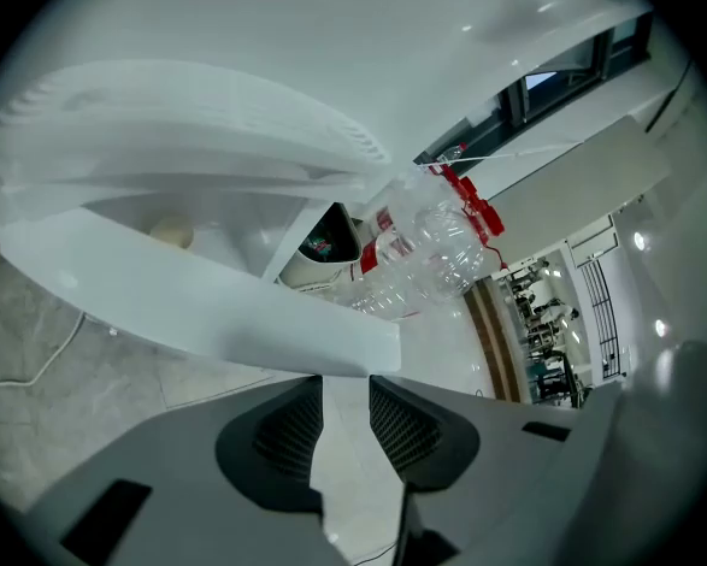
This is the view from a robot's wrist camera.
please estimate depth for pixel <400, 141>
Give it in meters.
0.119 m
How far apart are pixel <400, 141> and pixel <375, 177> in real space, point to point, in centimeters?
3.6 cm
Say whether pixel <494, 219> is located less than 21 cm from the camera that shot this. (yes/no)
no
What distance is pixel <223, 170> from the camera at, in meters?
0.056 m
